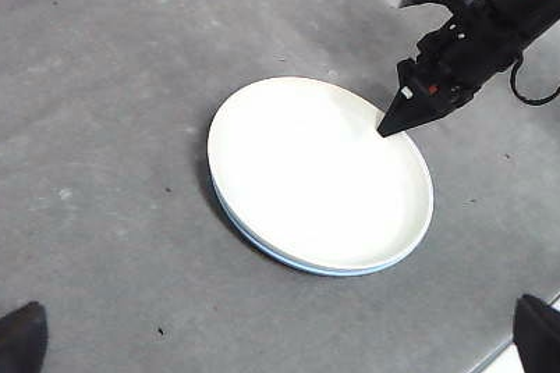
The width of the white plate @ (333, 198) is 20.5 centimetres.
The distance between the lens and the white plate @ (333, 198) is 54.7 centimetres.
